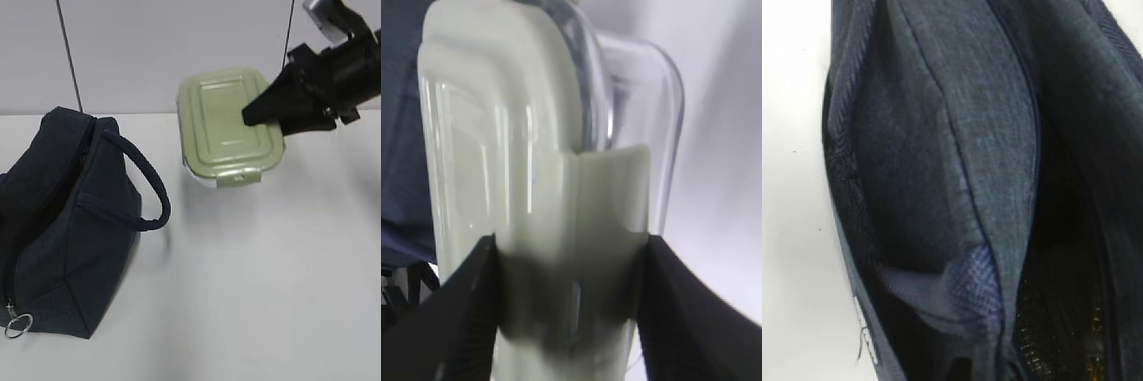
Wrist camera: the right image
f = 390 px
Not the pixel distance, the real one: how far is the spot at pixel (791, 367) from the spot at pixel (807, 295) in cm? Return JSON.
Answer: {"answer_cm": 5}
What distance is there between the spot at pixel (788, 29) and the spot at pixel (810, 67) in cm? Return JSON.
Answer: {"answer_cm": 5}
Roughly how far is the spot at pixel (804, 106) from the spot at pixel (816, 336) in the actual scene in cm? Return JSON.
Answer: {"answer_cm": 20}
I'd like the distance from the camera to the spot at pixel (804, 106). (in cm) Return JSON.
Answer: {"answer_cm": 37}
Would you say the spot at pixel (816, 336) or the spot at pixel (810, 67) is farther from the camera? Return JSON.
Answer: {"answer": "spot at pixel (810, 67)"}
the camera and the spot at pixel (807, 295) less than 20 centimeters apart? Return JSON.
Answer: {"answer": false}
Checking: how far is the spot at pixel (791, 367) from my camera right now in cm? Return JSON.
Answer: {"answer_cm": 29}
